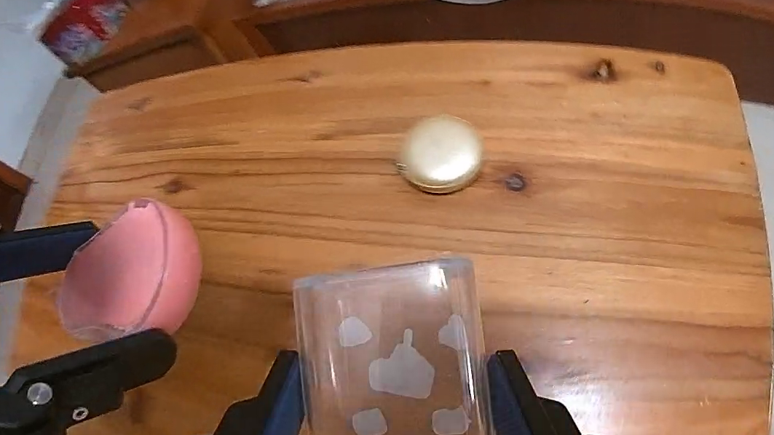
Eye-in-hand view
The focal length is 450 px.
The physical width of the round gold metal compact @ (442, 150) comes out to 0.05 metres.
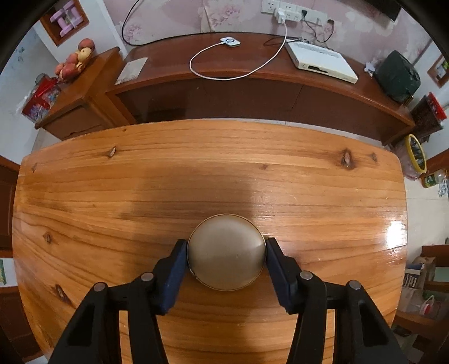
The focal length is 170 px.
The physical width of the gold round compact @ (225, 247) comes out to 0.05 metres.
